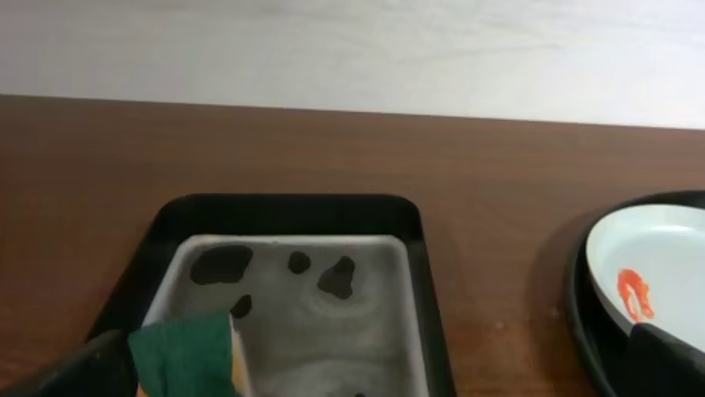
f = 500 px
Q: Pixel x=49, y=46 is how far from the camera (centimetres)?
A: 61.7cm
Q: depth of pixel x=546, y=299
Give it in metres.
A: 0.345m
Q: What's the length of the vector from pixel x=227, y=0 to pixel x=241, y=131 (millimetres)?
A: 150mm
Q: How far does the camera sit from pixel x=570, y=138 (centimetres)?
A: 56.3cm
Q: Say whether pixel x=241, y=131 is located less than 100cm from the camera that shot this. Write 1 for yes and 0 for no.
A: 1
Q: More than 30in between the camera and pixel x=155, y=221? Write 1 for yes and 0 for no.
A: 0
